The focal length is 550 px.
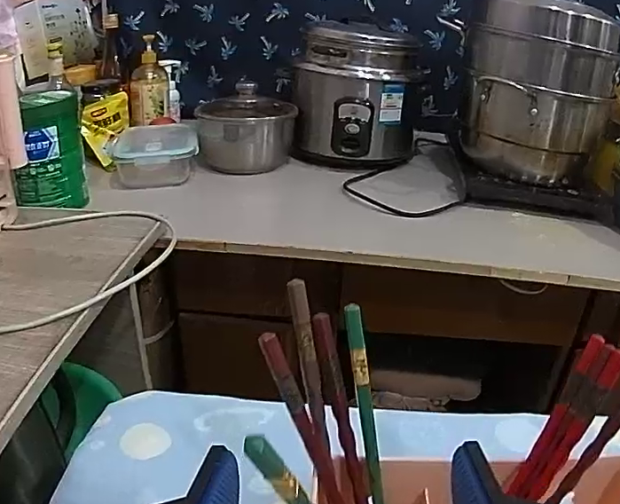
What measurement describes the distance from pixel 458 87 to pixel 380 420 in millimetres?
900

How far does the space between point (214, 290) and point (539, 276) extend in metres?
0.516

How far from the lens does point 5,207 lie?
0.690 meters

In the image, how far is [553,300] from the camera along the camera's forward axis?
83.5cm

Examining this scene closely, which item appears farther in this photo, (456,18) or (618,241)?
(456,18)

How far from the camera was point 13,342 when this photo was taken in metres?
0.472

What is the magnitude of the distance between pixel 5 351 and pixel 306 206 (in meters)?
0.510

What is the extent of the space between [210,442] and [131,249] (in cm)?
28.6

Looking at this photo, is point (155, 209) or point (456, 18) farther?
point (456, 18)

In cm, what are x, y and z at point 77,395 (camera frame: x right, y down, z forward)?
(-35.3, 20.7, 75.0)

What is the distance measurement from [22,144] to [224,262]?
1.228 ft

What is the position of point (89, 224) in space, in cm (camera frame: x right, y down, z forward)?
(-30.3, -4.2, 70.8)

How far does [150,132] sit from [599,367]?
892mm

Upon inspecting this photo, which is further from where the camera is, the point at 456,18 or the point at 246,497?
the point at 456,18

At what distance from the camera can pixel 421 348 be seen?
125.1 cm

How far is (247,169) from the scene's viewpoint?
970 mm

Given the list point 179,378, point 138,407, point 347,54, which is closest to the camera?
point 138,407

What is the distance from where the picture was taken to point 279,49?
3.928ft

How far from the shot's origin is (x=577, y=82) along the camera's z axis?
2.591ft

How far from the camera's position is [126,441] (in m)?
0.456

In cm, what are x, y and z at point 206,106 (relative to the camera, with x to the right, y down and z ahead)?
(-19.2, -27.2, 97.5)

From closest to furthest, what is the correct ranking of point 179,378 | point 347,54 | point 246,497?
point 246,497, point 347,54, point 179,378

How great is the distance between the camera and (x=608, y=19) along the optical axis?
76.0 centimetres
